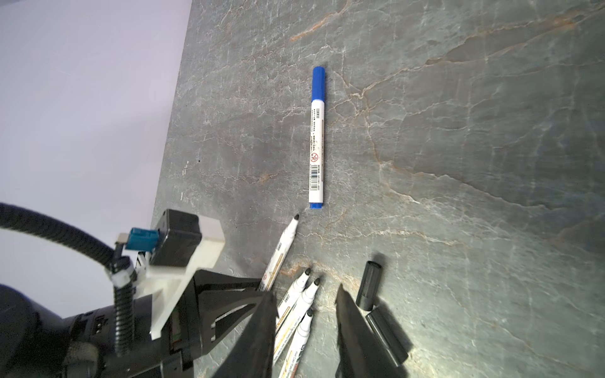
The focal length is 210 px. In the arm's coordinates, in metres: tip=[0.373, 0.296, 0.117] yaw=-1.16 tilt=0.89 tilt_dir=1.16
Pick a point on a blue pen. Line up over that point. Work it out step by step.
Blue pen: pixel (317, 140)
Where the gripper would land: (385, 261)
Gap right in the picture ≈ -0.056 m
Gap up in the picture ≈ 0.104 m
Picture right, in the arm's axes = (cos(yaw), sin(yaw)) = (cos(-1.16), sin(-1.16)) = (0.399, -0.917)
Picture up, in the arm's axes = (-sin(yaw), cos(yaw)) = (0.917, 0.399)
Move = gap right × picture right + gap up × picture up = -0.056 × (0.399, -0.917) + 0.104 × (0.917, 0.399) = (0.073, 0.093) m
Goal = tip + move = (0.373, 0.296) + (0.073, 0.093) = (0.446, 0.389) m
Distance to move = √(0.073² + 0.093²) = 0.118 m
Lined up to begin with (within 0.02 m)? 0.118 ≥ 0.02, so no
